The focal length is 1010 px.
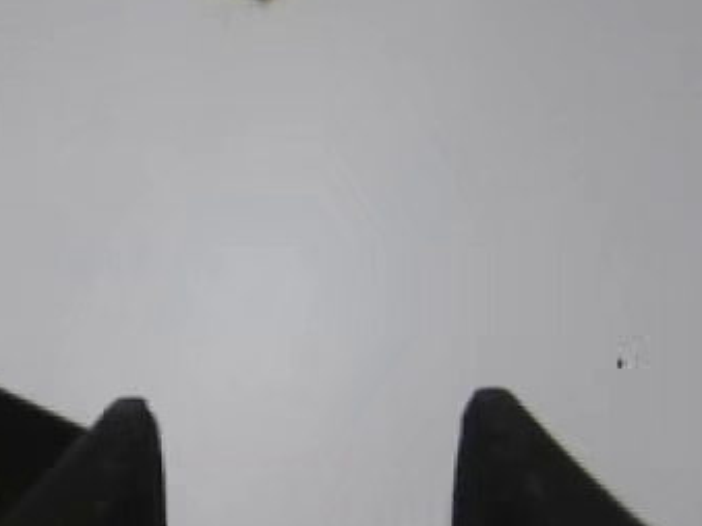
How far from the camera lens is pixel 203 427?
0.324 metres

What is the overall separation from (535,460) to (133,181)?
11.01 inches

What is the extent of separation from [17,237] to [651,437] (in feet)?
0.725

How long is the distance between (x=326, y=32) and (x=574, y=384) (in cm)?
15.9

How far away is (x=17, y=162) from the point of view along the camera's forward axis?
362mm

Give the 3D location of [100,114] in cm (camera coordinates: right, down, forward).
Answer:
(-9.1, -5.4, 36.9)

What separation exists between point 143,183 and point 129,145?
16mm

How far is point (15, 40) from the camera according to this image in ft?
1.251

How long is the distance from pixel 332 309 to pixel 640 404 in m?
0.103

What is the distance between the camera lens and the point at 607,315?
0.337m

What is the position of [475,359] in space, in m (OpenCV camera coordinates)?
(0.040, 0.031, 0.331)

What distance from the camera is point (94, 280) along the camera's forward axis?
0.344 m

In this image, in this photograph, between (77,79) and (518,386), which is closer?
(518,386)

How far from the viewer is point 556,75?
1.222 ft

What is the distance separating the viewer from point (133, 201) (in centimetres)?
35.5

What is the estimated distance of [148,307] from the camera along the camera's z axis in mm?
340

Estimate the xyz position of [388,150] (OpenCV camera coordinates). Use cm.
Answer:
(1.3, -4.0, 36.2)

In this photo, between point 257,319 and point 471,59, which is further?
point 471,59

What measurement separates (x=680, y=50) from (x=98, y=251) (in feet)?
0.728

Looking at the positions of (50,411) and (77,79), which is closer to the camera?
(50,411)

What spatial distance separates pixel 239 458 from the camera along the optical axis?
0.320m
